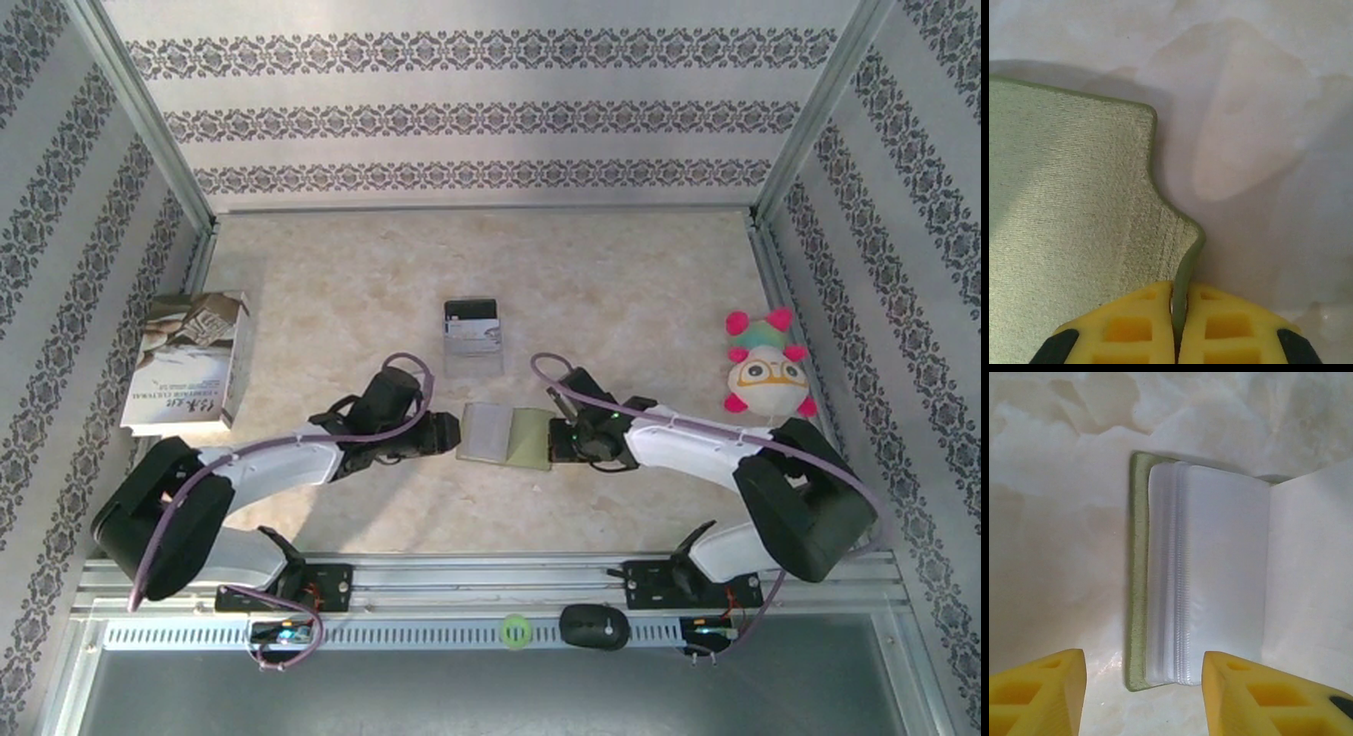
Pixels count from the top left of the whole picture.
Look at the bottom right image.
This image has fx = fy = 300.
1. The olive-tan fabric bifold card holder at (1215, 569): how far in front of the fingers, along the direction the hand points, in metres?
0.056 m
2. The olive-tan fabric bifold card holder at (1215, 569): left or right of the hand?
right
